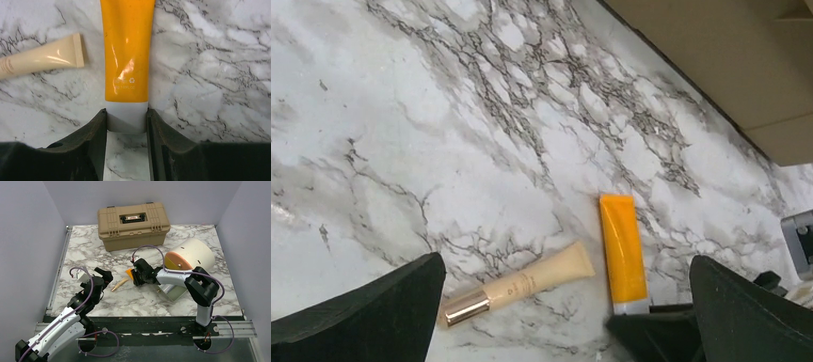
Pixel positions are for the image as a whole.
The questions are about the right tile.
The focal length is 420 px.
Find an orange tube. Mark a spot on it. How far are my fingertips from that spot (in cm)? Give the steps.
Where the fingertips would meet: at (566, 265), depth: about 14.9 cm
Orange tube: at (622, 261), depth: about 34.8 cm
Ahead = object depth - fingertip depth = 34.8 - 14.9 = 19.9 cm
Right of the fingertips: about 3.8 cm
Down from the fingertips: about 2.2 cm
Straight-line distance = sqrt(ahead^2 + right^2 + down^2) = sqrt(19.9^2 + 3.8^2 + 2.2^2) = 20.4 cm
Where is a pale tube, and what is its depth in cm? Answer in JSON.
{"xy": [521, 286], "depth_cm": 28.1}
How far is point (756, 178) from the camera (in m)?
0.546
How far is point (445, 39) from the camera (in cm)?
28.5
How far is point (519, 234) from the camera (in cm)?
30.7
